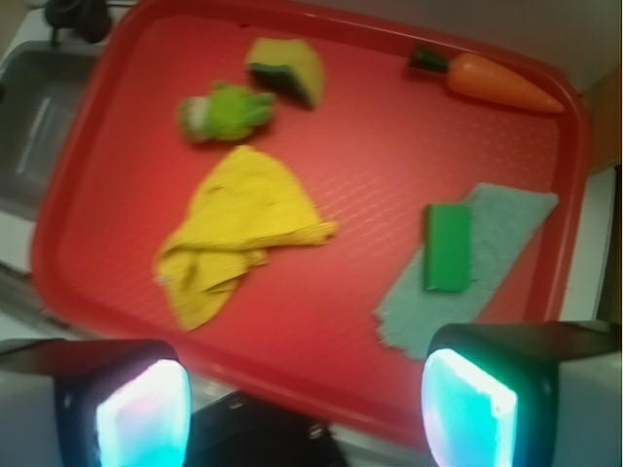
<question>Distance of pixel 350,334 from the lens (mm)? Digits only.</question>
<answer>231</answer>
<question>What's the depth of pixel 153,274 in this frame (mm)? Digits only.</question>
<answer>250</answer>
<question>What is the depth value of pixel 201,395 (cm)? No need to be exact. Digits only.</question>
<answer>23</answer>
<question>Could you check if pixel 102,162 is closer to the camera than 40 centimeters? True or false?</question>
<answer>True</answer>
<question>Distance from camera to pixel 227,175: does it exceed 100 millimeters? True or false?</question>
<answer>True</answer>
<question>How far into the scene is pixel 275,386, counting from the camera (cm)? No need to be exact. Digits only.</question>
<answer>22</answer>
